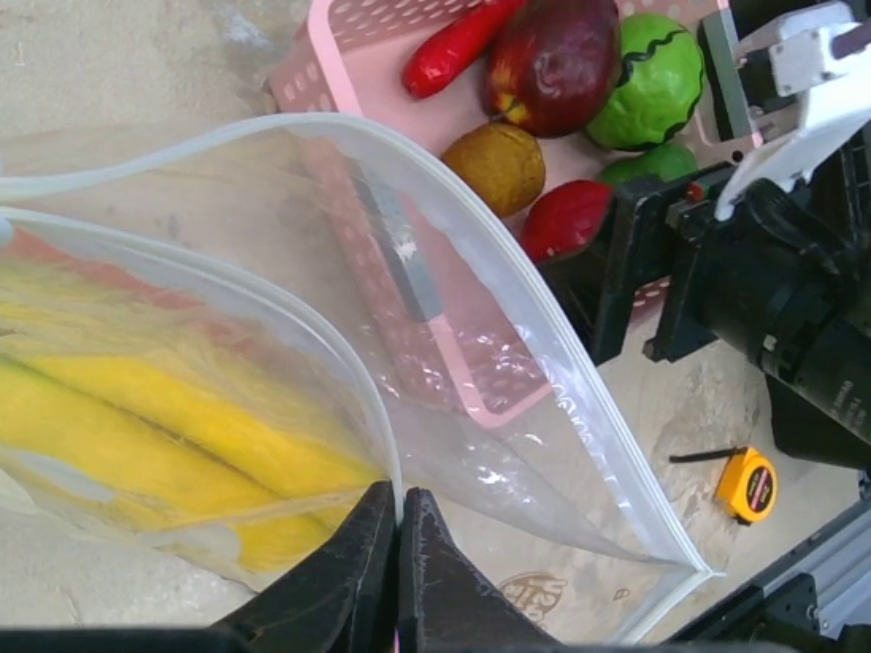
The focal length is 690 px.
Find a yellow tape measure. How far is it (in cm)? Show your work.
Pixel: (748, 484)
Endpoints: (715, 490), (753, 448)
Apparent size = √((753 - 715)² + (490 - 448)²) = 57 px
Actual size ≈ 4.9 cm
Distance from the camera = focal length × actual size / apparent size = 690 × 4.9 / 57 = 59.3 cm
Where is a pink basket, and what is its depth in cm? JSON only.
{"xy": [468, 368], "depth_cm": 33.3}
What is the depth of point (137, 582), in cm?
32.7
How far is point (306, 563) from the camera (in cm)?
9.7
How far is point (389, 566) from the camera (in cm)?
10.5
